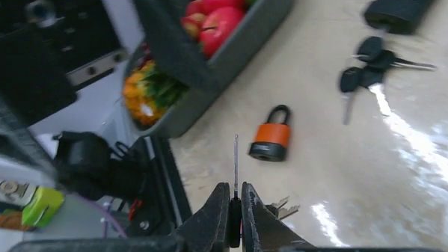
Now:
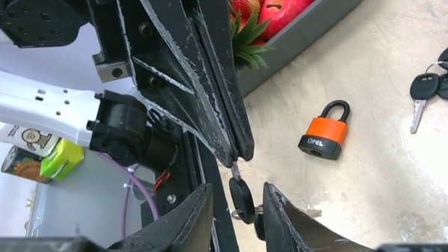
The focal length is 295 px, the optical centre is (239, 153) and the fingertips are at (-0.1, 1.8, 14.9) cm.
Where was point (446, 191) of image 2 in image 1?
[378, 173]
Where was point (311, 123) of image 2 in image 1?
[258, 130]
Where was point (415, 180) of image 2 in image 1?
[352, 168]
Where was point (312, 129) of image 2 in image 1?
[259, 136]
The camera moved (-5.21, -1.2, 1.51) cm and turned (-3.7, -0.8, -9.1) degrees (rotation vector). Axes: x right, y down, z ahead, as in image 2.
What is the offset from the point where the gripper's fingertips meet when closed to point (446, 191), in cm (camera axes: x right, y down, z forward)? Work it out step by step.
Same point in image 1: (378, 173)
Lens distortion: small
With the camera's turn undone = (378, 173) rotated by (3.7, 0.8, 9.1) degrees = (379, 176)
Parallax in x = 379 - 446 = -67 px
Pixels from centre = 379 - 239 = 140 px
Depth = (focal length * move right - pixels from centre * move ahead) / parallax = (295 * (-5.21) - 140 * 1.51) / (-67) = (-1536.95 - 211.4) / (-67) = -1748.35 / (-67) = 26.1 cm
Right of the camera: about 18.6 cm
Down from the camera: about 3.4 cm
From the fingertips = (right, down, depth) - fingertips = (18.6, 3.4, 26.1) - (-0.1, 1.8, 14.9) = (18.7, 1.6, 11.2) cm
If I closed now, would that point be between the fingertips? no
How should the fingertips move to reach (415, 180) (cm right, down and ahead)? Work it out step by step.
Same point in image 1: (352, 168)
Lens distortion: small
With the camera's turn undone = (352, 168) rotated by (3.7, 0.8, 9.1) degrees = (354, 167)
Parallax in x = 354 - 415 = -61 px
Pixels from centre = 354 - 239 = 115 px
Depth = (focal length * move right - pixels from centre * move ahead) / parallax = (295 * (-5.21) - 115 * 1.51) / (-61) = (-1536.95 - 173.65) / (-61) = -1710.6 / (-61) = 28.0 cm
Right of the camera: about 16.9 cm
Down from the camera: about 2.6 cm
From the fingertips = (right, down, depth) - fingertips = (16.9, 2.6, 28.0) - (-0.1, 1.8, 14.9) = (17.0, 0.8, 13.1) cm
If I closed now, would that point be between the fingertips? no
